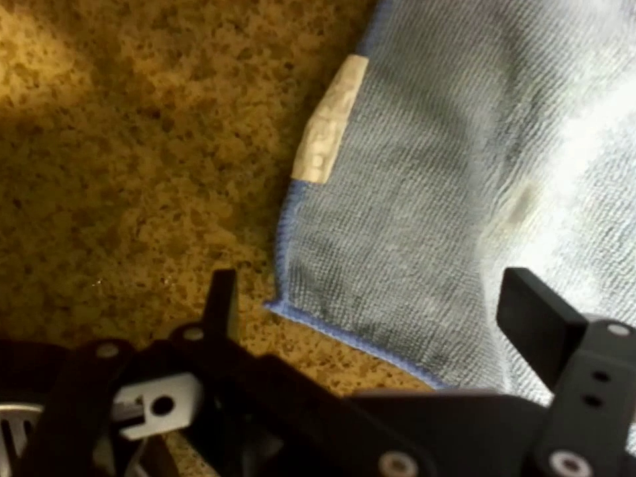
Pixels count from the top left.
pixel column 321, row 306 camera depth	19.0 cm
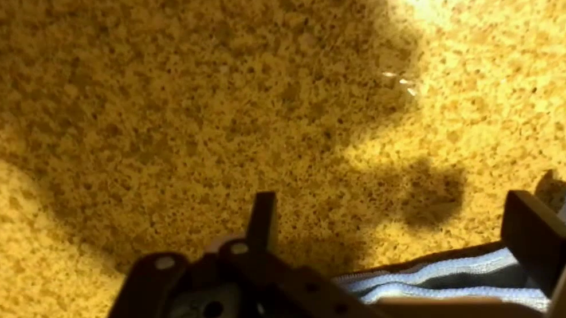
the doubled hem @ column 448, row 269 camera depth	24.7 cm
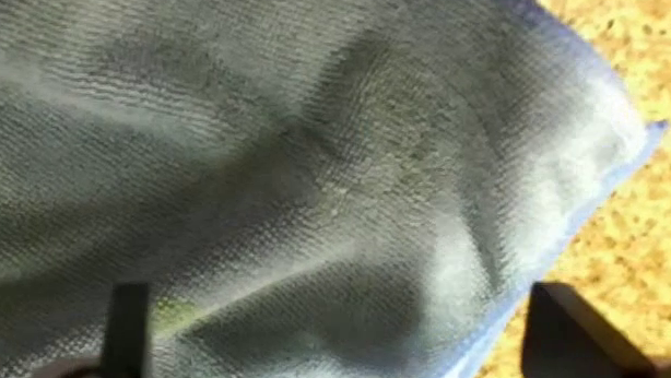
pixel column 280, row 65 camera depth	23.1 cm
